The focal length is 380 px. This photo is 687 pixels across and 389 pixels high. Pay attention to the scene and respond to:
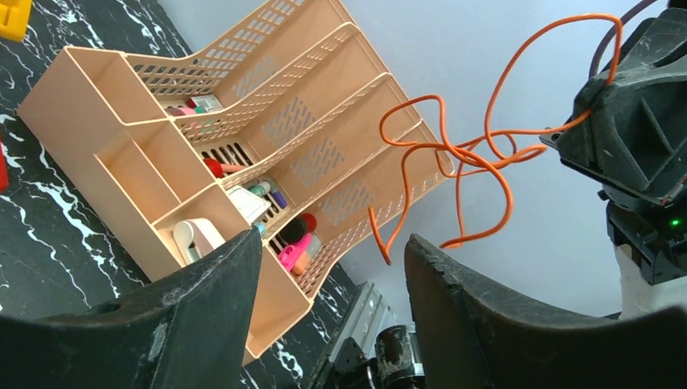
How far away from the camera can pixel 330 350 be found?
21.03 inches

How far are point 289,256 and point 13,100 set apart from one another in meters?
0.352

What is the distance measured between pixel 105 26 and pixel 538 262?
78.7 centimetres

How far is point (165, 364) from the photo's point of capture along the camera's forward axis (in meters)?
0.067

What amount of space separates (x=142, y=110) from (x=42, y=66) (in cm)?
12.9

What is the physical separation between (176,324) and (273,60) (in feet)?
1.895

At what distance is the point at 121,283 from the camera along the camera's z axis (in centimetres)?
33.5

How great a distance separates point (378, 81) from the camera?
0.544 metres

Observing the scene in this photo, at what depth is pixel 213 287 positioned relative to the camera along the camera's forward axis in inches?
3.66

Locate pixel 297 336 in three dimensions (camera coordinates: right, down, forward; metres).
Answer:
(-0.060, 0.188, 0.495)

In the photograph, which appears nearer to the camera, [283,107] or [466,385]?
[466,385]

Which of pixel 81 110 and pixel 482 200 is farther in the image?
pixel 482 200

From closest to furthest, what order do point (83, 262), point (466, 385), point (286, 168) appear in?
point (466, 385), point (83, 262), point (286, 168)

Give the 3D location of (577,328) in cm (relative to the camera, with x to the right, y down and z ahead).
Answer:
(2.7, 1.5, 4.3)

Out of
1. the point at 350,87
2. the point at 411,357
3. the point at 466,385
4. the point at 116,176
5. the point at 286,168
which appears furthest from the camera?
the point at 286,168

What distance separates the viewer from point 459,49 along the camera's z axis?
2.085 ft

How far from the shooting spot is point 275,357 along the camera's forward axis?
44.2 centimetres

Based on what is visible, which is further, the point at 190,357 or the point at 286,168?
the point at 286,168

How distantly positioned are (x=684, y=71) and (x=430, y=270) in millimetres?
184

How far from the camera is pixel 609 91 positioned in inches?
6.40

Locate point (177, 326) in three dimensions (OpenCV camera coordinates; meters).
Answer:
(-0.032, 0.026, 0.072)

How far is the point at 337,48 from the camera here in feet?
1.854

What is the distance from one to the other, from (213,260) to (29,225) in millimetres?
285
